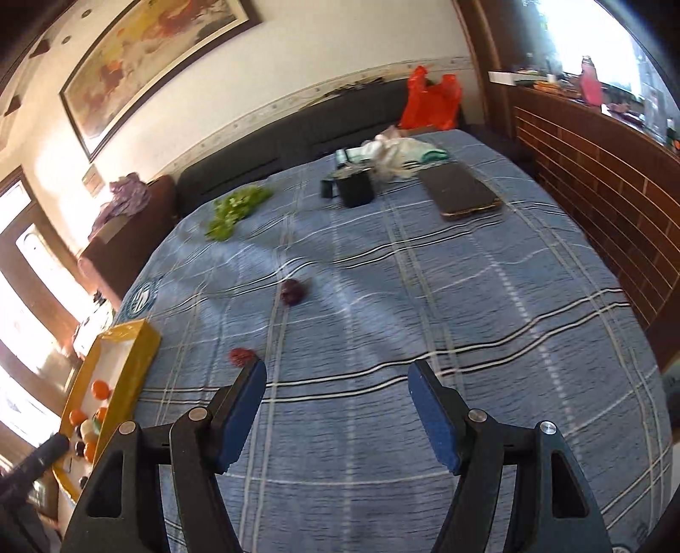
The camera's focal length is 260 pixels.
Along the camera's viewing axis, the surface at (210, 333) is 304 millimeters out.
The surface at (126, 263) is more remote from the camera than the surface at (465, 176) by 849 millimeters.
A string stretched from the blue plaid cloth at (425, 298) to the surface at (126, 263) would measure 1631 millimeters.
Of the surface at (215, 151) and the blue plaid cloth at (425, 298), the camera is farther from the surface at (215, 151).
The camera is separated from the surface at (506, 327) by 170 millimeters.
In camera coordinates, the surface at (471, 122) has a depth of 1152 millimeters.
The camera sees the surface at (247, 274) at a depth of 361 millimeters.
